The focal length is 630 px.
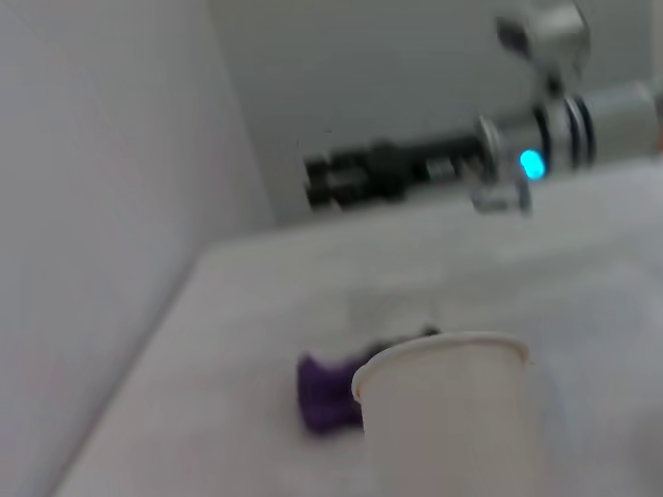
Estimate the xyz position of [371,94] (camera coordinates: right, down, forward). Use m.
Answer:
(0.071, -0.240, 0.966)

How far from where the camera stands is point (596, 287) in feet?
1.766

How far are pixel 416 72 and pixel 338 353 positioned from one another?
547mm

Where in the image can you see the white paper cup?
[445,414]

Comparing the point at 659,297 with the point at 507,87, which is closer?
the point at 659,297

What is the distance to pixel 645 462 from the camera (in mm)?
381

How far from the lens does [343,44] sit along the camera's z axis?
0.933 m

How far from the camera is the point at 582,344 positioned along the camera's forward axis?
0.482 meters

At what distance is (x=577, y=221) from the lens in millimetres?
640

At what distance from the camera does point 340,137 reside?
1.008m

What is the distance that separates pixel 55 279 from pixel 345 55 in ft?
1.868

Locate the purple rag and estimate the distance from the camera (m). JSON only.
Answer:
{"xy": [326, 391], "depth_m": 0.465}

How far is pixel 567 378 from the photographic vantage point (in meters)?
0.456

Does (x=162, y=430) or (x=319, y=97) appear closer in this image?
(x=162, y=430)

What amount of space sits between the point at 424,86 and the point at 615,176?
1.126 ft

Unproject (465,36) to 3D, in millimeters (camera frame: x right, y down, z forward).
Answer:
(201, -306, 906)

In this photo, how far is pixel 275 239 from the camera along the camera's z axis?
2.561 ft

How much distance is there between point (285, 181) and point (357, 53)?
0.800ft

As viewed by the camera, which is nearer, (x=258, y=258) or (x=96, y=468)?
(x=96, y=468)
